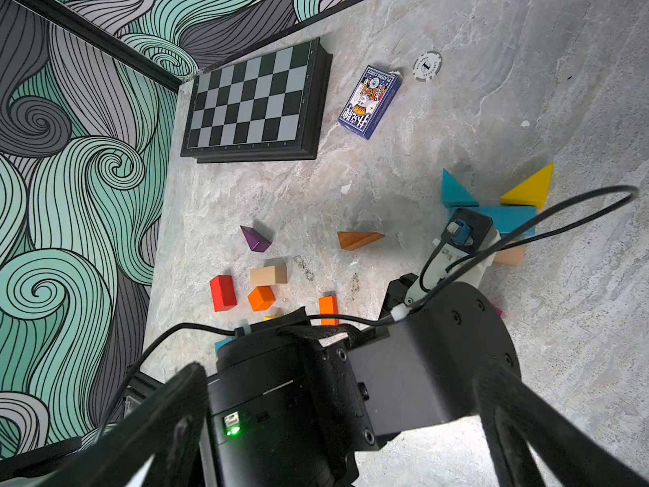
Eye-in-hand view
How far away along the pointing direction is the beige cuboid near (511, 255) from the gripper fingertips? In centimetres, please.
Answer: Counting only the direction the gripper points, the beige cuboid near (511, 255) is ahead of the jaw tips by 21.2 centimetres.
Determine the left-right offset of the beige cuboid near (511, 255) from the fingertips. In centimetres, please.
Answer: The lateral move that lines the hand up with the beige cuboid near (511, 255) is 19.5 centimetres right.
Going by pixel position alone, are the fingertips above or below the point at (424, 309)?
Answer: In the 2D image, the fingertips are below the point at (424, 309).
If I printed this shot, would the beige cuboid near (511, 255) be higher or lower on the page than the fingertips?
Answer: The beige cuboid near (511, 255) is higher in the shot.
